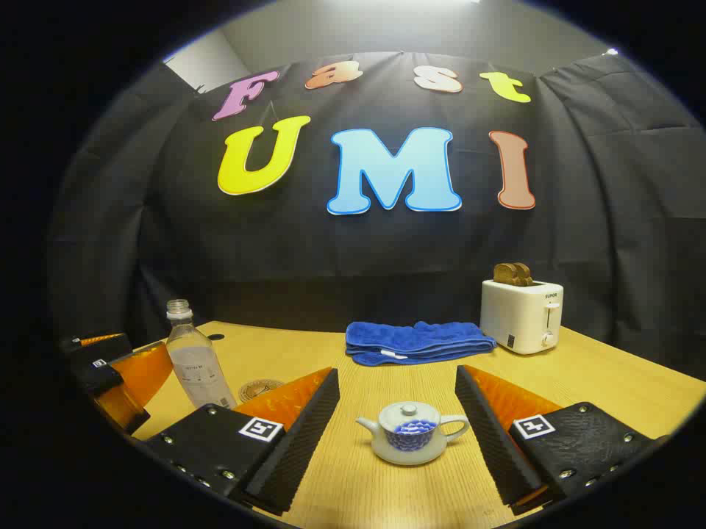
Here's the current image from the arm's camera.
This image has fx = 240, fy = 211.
Could you figure out which of the point at [247, 186] and the point at [537, 375] is farther away? the point at [247, 186]
Find the folded blue towel. Give the pixel, then the depth in centimetres. Don't guess: give can't see it if it isn't shown. [416, 342], 47.9 cm
Tell me the distance from the viewpoint to the point at [482, 109]. I need it in centimetres. 59.9 cm
Can the camera see the small white teapot right now? Return a boolean. true
distance from camera to the white toaster? I need it in centimetres. Don't guess: give can't see it if it isn't shown. 37.5 cm
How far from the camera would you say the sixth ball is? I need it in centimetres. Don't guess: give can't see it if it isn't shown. can't see it
